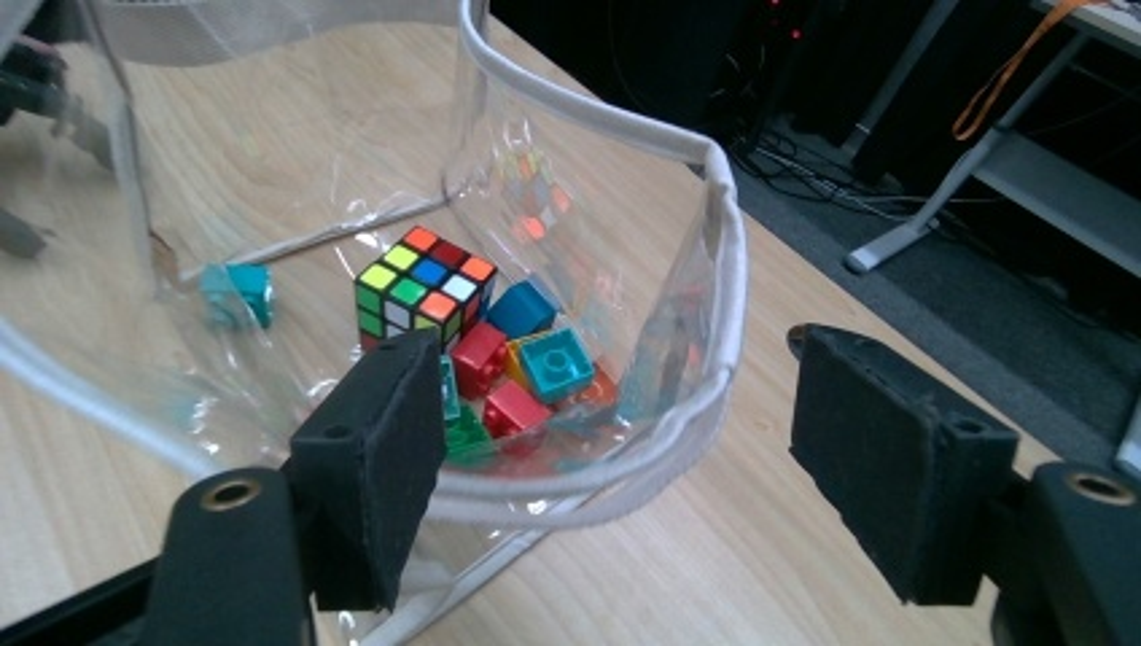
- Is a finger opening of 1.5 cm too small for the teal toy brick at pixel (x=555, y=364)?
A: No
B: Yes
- B: Yes
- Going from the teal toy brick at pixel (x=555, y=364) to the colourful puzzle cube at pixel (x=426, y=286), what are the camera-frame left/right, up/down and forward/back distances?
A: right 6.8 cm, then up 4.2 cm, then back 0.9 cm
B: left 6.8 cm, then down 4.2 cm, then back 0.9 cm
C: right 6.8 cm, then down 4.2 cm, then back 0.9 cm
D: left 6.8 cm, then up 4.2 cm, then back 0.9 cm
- D: left 6.8 cm, then up 4.2 cm, then back 0.9 cm
